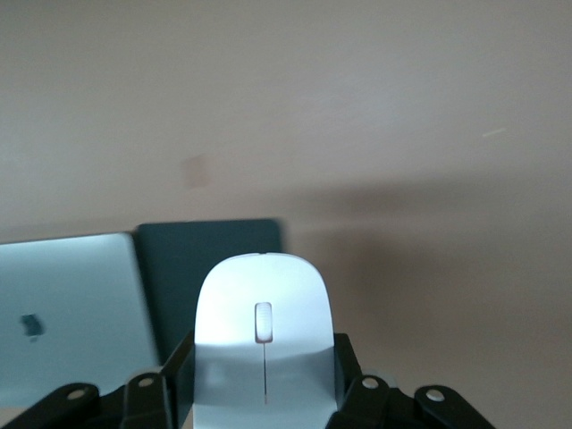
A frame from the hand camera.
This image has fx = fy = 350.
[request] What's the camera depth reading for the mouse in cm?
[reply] 15.8
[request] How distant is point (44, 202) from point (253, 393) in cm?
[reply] 35.9
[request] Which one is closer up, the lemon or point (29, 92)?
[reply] not in view
